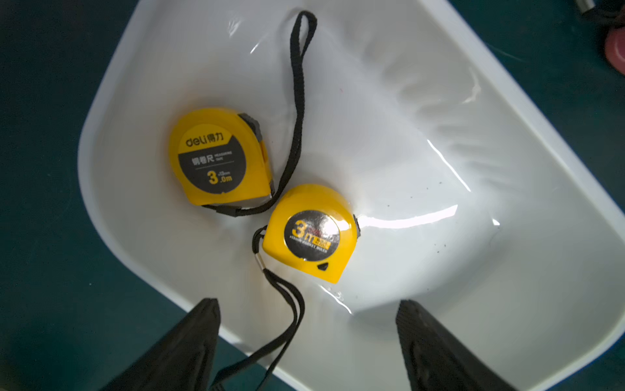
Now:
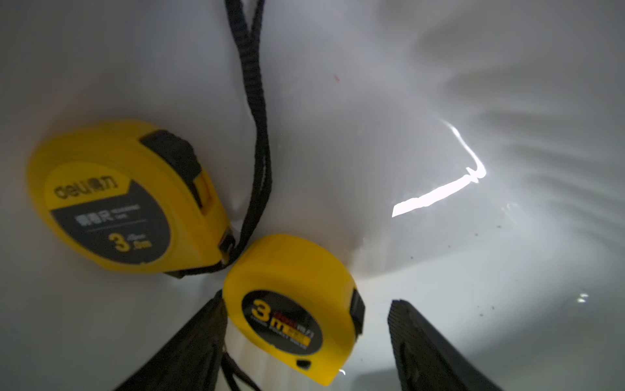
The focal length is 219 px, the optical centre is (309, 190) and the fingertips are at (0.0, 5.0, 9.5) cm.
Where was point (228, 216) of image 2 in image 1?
[270, 175]
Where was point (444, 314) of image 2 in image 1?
[413, 253]
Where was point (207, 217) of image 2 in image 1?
[265, 165]
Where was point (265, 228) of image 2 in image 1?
[294, 182]
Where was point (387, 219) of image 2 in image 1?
[374, 178]
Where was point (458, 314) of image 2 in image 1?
[423, 252]
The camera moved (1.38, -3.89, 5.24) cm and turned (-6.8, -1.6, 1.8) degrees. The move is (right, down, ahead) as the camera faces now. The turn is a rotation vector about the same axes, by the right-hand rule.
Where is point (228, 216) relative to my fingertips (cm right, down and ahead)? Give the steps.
Same point in image 1: (270, 175)
Lens distortion: small
Corrected for the turn = (270, 175) rotated by (6.8, 1.6, -1.8) degrees = (275, 150)
Disparity in y = 150 - 216 = -66 px
Pixels from centre = 150 - 190 = -40 px
Depth = (focal length · move down - pixels from centre · move ahead) / disparity = (219 · (-3.89) - (-40) · 5.24) / (-66) = (-851.91 - (-209.6)) / (-66) = -642.31 / (-66) = 9.7 cm
Right of the camera = (x - centre x) · depth / focal length = (228 - 309) · 9.7 / 219 = -3.6 cm
Down from the camera = (y - centre y) · depth / focal length = (216 - 190) · 9.7 / 219 = 1.2 cm
From the fingertips = (right, down, depth) - fingertips = (-3.6, 1.2, 9.7) - (0.0, 5.0, 9.5) = (-3.6, -3.8, 0.2) cm
Would the fingertips close on that exact spot? no
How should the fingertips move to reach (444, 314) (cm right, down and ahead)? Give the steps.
Same point in image 1: (413, 253)
Lens distortion: small
Corrected for the turn = (413, 253) rotated by (6.8, 1.6, -1.8) degrees = (419, 223)
Disparity in y = 223 - 314 = -91 px
Pixels from centre = 223 - 190 = 33 px
Depth = (focal length · move down - pixels from centre · move ahead) / disparity = (219 · (-3.89) - 33 · 5.24) / (-91) = (-851.91 - 172.92) / (-91) = -1024.83 / (-91) = 11.3 cm
Right of the camera ≈ 7.0 cm
Down from the camera ≈ 6.1 cm
From the fingertips = (right, down, depth) - fingertips = (7.0, 6.1, 11.3) - (0.0, 5.0, 9.5) = (7.0, 1.1, 1.8) cm
Would the fingertips close on that exact spot? no
